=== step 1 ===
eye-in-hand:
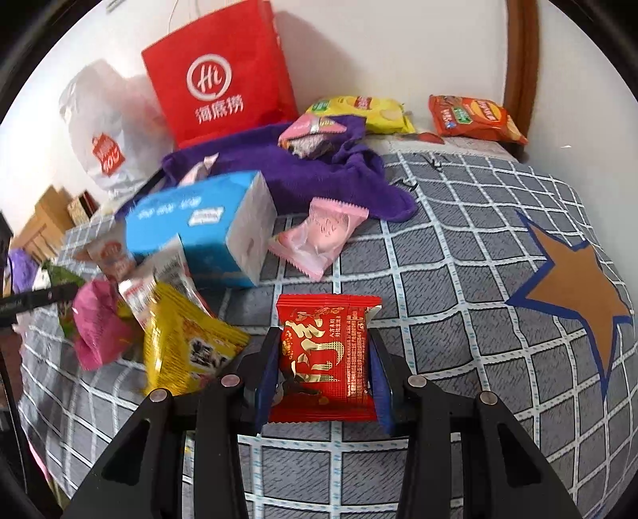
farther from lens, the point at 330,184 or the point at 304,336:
the point at 330,184
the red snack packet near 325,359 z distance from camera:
3.9 inches
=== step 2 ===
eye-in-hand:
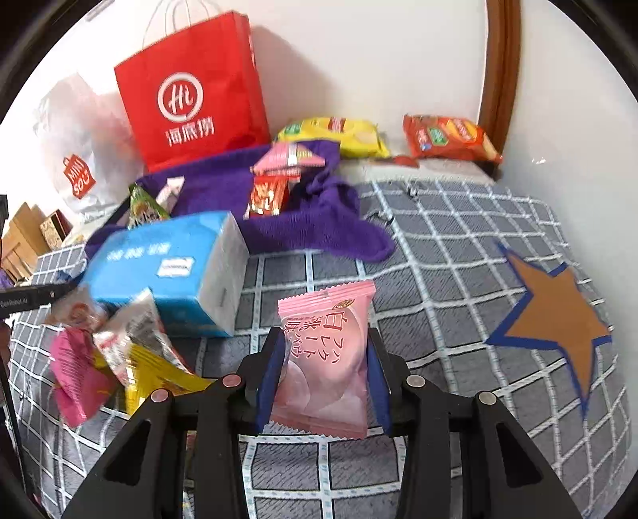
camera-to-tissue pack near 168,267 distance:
5.5 inches
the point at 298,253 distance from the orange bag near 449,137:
14.3 inches
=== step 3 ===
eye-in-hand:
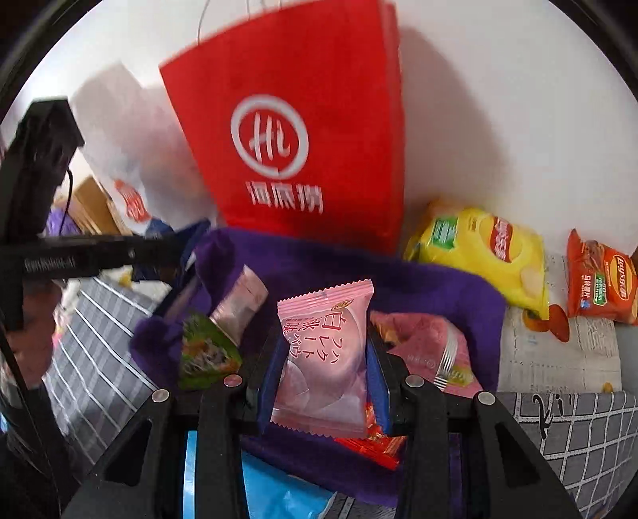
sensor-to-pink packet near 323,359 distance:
3.9 inches
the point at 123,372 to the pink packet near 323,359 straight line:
11.6 inches
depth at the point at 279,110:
6.6 inches
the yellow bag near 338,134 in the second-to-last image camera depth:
13.8 inches
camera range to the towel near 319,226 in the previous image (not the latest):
7.9 inches
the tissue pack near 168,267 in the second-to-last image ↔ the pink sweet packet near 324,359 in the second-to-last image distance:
4.6 inches
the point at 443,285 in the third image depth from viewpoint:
8.5 inches
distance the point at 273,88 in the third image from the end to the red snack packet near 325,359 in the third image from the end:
15.1 inches
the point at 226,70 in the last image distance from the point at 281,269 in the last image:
8.7 inches
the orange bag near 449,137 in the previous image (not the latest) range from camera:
14.0 inches
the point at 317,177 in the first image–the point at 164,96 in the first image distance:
14.7 inches
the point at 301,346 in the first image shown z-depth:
4.1 inches
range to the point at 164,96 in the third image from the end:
11.1 inches
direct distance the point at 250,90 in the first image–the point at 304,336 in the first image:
15.2 inches
